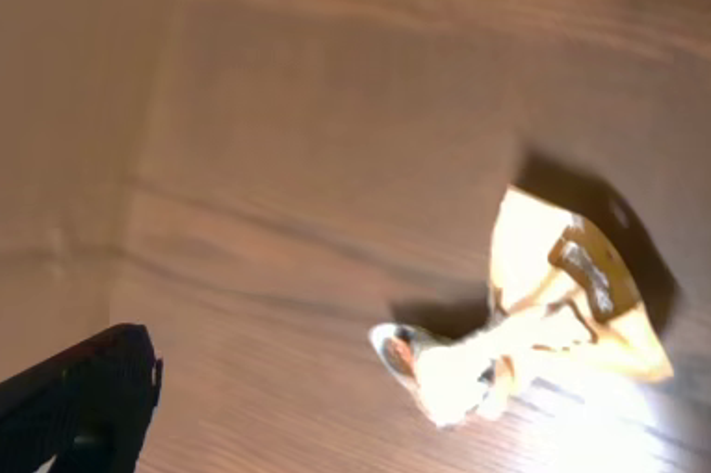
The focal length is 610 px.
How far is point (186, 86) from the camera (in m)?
0.56
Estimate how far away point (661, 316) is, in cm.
41.4
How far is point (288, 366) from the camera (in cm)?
50.6
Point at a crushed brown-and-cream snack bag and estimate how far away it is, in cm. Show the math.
Pixel: (570, 319)
Opposite edges: (445, 426), (617, 254)
Size in the image = √((617 - 445)² + (426 - 254)²) = 243 px
True size ≈ 16.3 cm
Distance = focal length · true size / size in the image = 610 · 16.3 / 243 = 40.9 cm
